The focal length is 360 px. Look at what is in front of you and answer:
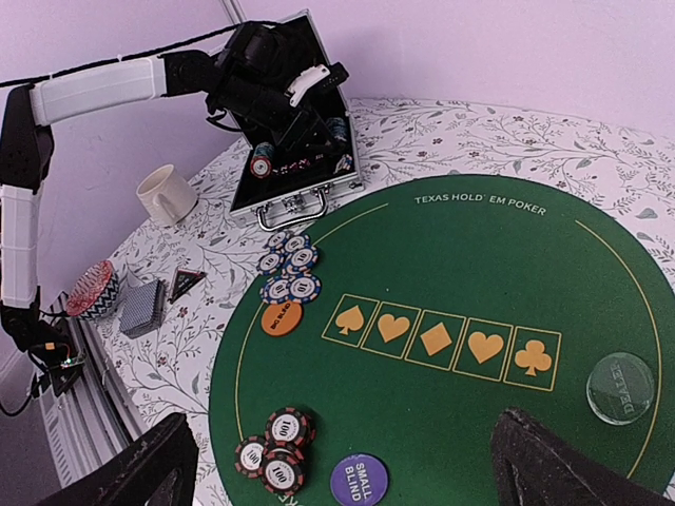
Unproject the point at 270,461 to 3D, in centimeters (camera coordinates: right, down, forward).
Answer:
(-5.6, 17.2, 25.7)

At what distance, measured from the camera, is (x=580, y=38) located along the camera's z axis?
1.213 ft

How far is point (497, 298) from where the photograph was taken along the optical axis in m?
0.315

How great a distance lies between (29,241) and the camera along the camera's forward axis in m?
0.374

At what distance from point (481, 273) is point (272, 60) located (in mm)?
368

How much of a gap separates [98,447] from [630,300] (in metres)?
0.613

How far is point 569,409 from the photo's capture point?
0.729ft

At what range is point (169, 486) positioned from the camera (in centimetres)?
7.7

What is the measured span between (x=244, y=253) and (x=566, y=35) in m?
0.572

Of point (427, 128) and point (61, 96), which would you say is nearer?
point (61, 96)

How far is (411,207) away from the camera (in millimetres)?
443

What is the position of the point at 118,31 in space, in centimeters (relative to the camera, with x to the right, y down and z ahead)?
(-47.4, -47.3, 57.2)

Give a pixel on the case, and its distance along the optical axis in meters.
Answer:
[302,202], 0.524 meters

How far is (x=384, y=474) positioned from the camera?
0.785 feet

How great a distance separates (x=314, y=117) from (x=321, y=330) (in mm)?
297

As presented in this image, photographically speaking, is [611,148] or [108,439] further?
[611,148]

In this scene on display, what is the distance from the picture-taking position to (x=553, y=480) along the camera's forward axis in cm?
6.0

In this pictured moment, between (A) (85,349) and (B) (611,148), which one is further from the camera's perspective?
(A) (85,349)

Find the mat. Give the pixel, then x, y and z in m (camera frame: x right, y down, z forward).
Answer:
(591, 274), at (0.246, 0.023, 0.290)
